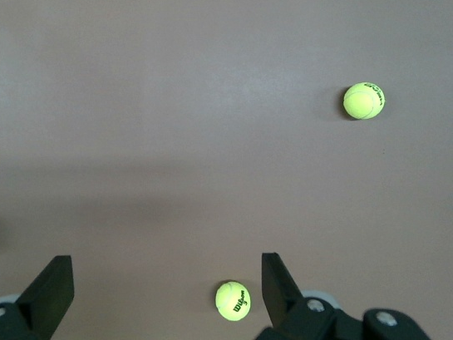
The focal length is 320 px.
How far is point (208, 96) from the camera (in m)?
0.63
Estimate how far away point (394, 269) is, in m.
0.64
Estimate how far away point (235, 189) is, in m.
0.64
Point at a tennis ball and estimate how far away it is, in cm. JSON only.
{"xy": [232, 300], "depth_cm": 60.3}
